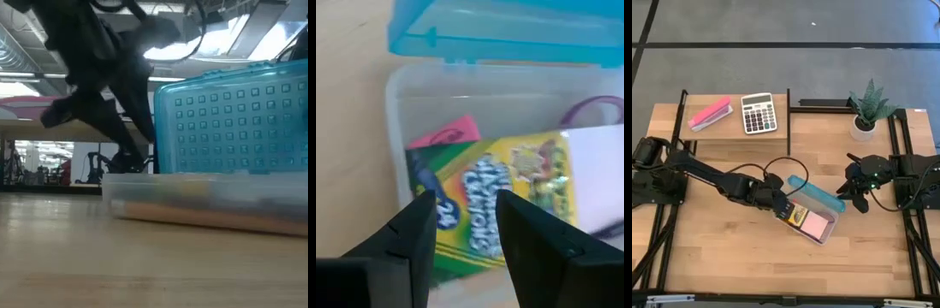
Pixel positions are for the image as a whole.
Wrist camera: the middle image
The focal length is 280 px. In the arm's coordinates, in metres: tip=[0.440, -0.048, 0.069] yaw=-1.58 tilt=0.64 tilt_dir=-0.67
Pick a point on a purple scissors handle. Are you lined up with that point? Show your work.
Purple scissors handle: pixel (599, 109)
Spot straight below the gripper: (409, 202)
Error right in the image ≈ 0.162 m
Error up in the image ≈ 0.077 m
Image right, in the arm's axes = (cos(yaw), sin(yaw)) = (cos(-1.58), sin(-1.58)) = (-0.009, -1.000)
Image up, in the arm's axes = (-sin(yaw), cos(yaw)) = (1.000, -0.009)
Move = error right * image right + error up * image up = 0.162 * (-0.009, -1.000) + 0.077 * (1.000, -0.009) = (0.076, -0.163) m
New position = tip + move = (0.440, -0.048) + (0.076, -0.163) = (0.516, -0.211) m
Length of the move = sqrt(0.076^2 + (-0.163)^2) = 0.180 m
Lined up (within 0.02 m)? 0.180 >= 0.02, so no
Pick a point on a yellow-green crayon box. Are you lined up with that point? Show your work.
Yellow-green crayon box: pixel (483, 201)
Spot straight below the gripper: (409, 202)
Error right in the image ≈ 0.033 m
Error up in the image ≈ 0.000 m
Image right, in the arm's axes = (cos(yaw), sin(yaw)) = (cos(-1.58), sin(-1.58)) = (-0.009, -1.000)
Image up, in the arm's axes = (-sin(yaw), cos(yaw)) = (1.000, -0.009)
Move = error right * image right + error up * image up = 0.033 * (-0.009, -1.000) + 0.000 * (1.000, -0.009) = (0.000, -0.033) m
New position = tip + move = (0.440, -0.048) + (0.000, -0.033) = (0.440, -0.081) m
Length of the move = sqrt(0.000^2 + (-0.033)^2) = 0.033 m
Lined up (within 0.02 m)? 0.033 >= 0.02, so no
